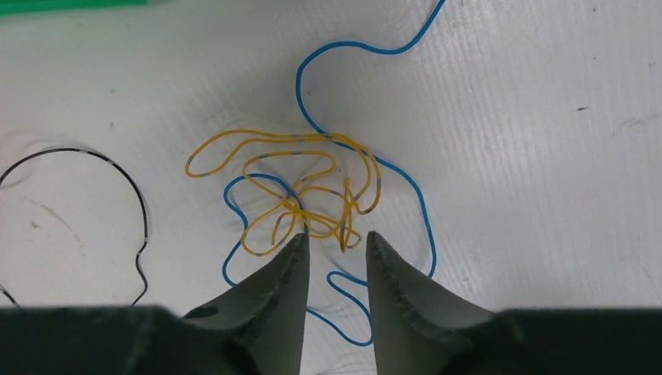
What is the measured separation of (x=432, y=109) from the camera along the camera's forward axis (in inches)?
6.31

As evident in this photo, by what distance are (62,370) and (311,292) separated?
7.23 inches

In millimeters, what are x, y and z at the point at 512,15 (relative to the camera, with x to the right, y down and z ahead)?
(71, -67, 142)

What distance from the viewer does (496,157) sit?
0.542 ft

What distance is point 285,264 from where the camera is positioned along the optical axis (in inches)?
4.19

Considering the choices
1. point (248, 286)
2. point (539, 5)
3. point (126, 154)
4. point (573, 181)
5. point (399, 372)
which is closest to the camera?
point (399, 372)

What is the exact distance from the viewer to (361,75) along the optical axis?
0.16 metres

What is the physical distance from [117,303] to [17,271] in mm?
63

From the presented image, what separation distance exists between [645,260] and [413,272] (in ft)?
0.51

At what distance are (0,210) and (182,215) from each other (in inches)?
4.25

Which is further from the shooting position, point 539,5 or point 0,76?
point 0,76

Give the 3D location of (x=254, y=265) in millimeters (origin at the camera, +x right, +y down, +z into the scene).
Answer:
(-43, 44, 205)

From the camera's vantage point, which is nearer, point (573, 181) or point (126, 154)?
point (573, 181)

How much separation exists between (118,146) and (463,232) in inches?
7.02

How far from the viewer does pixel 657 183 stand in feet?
0.53

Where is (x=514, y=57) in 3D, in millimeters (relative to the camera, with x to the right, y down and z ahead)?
(75, -53, 148)

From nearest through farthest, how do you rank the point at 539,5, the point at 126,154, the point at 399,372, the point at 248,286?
1. the point at 399,372
2. the point at 248,286
3. the point at 539,5
4. the point at 126,154

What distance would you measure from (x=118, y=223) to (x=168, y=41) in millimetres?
105

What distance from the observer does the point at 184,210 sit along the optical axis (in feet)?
0.64

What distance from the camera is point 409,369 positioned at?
5.6 centimetres

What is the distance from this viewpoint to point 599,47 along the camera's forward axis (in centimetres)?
14.3

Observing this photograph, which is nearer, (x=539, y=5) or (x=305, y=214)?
(x=539, y=5)

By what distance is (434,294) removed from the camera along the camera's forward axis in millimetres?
83
